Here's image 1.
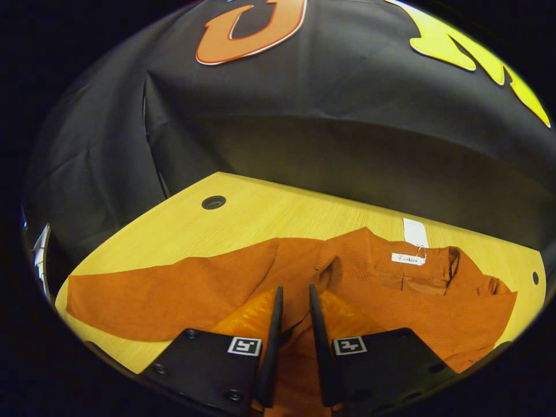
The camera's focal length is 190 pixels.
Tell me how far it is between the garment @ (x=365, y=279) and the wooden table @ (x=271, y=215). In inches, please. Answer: 8.3 inches.
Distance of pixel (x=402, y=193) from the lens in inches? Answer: 11.8 inches.
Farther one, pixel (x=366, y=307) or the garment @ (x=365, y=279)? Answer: The garment @ (x=365, y=279).
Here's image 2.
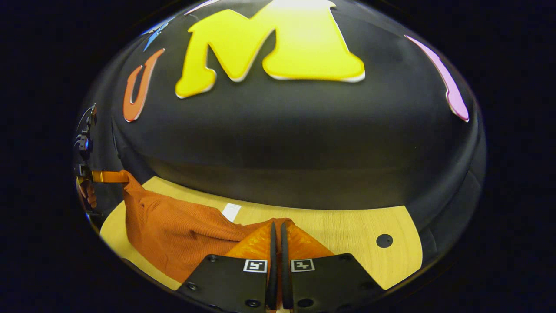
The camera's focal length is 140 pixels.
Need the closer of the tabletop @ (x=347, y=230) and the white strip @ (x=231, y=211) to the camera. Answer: The tabletop.
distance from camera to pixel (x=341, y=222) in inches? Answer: 12.8 inches.
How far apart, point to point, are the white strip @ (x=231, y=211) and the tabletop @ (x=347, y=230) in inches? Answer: 13.7 inches.
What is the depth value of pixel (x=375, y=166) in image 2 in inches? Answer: 9.4 inches.
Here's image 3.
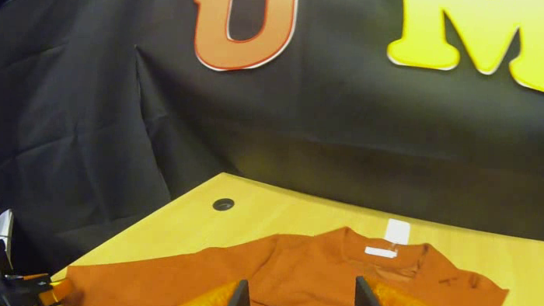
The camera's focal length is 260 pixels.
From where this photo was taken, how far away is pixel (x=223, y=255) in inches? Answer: 17.1 inches.
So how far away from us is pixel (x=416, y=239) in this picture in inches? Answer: 16.8 inches.
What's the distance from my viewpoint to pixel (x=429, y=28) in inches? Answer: 12.3 inches.
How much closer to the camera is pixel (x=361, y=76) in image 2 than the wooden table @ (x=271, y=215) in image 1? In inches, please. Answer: 8.0 inches.
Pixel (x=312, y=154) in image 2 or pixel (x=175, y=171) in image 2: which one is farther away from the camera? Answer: Pixel (x=175, y=171) in image 2.
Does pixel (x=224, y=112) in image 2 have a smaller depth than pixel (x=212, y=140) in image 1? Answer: Yes.
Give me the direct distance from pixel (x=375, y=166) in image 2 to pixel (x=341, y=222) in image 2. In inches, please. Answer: 8.1 inches.
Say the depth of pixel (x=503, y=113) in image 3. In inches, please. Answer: 10.8 inches.
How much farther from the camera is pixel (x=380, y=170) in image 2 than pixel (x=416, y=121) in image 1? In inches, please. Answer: 2.0 inches.
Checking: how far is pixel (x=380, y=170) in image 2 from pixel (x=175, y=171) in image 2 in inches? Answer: 23.8 inches.
